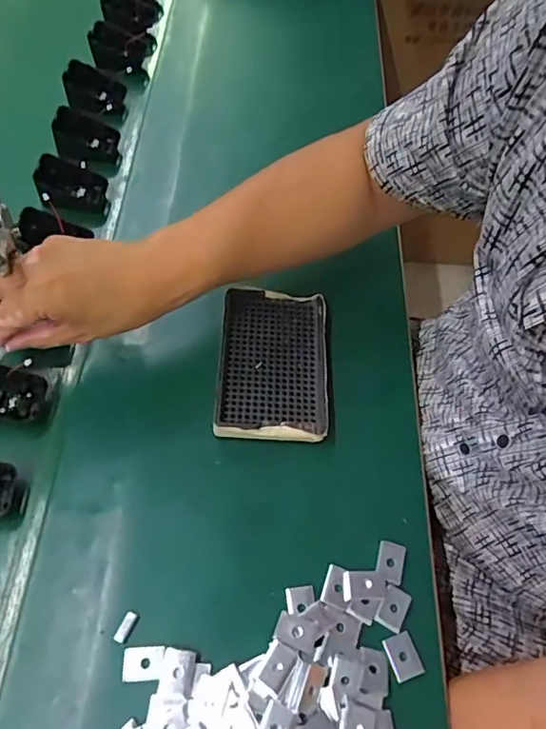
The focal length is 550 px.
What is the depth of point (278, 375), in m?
0.48
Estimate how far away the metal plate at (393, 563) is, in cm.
41.6
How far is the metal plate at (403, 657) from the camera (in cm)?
38.5
